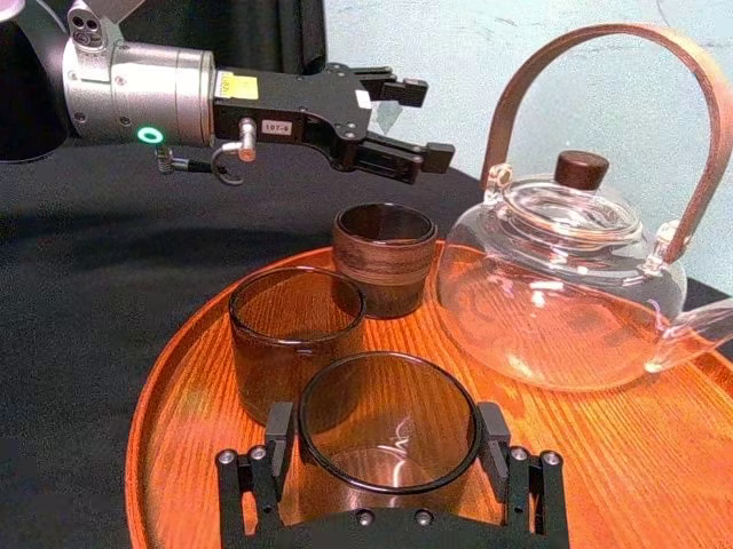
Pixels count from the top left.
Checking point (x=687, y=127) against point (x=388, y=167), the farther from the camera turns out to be point (x=687, y=127).
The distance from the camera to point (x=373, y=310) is 30.7 cm.
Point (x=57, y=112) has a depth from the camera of 24.7 cm.
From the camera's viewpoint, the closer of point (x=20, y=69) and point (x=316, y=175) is point (x=20, y=69).
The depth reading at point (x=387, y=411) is 19.4 cm.
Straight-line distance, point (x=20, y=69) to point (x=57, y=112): 2.4 cm.
